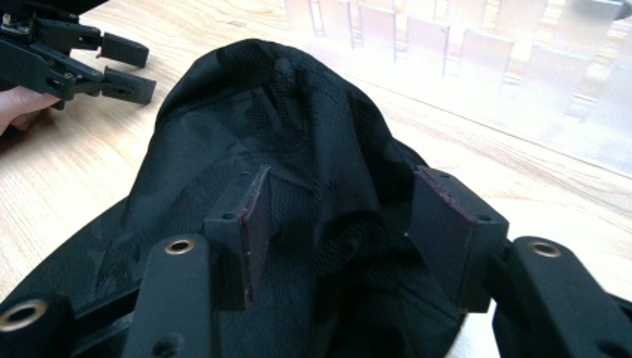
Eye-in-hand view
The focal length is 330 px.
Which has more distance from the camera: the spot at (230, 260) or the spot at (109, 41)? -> spot at (109, 41)
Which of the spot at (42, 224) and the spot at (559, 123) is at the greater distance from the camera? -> spot at (42, 224)
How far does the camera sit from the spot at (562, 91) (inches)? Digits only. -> 7.2
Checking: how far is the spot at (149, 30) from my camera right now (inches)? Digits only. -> 15.5
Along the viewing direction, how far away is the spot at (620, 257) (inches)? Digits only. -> 6.7
